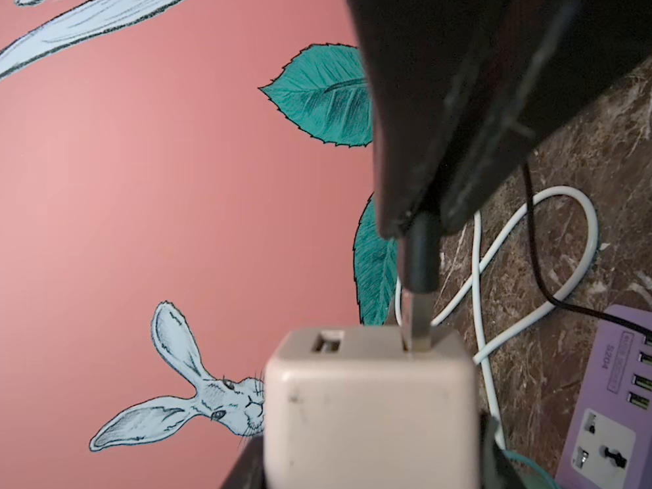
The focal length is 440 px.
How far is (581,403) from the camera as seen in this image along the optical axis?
265mm

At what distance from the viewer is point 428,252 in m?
0.082

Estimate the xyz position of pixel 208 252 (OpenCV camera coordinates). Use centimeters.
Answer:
(-14.9, 0.7, 59.2)

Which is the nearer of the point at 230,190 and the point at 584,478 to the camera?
the point at 584,478

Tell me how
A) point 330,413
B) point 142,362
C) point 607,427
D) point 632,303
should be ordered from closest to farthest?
1. point 330,413
2. point 607,427
3. point 632,303
4. point 142,362

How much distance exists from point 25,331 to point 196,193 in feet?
0.751

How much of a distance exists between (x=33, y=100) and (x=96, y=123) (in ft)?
0.218

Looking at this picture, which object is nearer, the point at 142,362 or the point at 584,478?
the point at 584,478

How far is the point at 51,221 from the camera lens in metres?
0.545

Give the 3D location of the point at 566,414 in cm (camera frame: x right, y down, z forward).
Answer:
(17.1, 11.2, 30.6)

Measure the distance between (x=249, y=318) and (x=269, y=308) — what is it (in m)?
0.028

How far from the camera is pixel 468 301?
453 millimetres

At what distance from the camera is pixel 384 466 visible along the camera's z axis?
3.09 inches

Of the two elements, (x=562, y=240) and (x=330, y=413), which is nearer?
(x=330, y=413)

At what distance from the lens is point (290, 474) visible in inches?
3.19

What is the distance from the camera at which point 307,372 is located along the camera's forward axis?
0.263 ft

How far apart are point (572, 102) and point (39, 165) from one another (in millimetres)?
615

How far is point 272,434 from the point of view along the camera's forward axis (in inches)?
3.24

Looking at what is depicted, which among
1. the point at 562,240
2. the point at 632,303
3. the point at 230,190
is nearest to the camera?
the point at 632,303

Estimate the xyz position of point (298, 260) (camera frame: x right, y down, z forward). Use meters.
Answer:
(-0.036, 0.019, 0.626)

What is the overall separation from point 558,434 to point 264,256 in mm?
408

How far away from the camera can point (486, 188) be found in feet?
0.221

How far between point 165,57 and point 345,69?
0.817ft
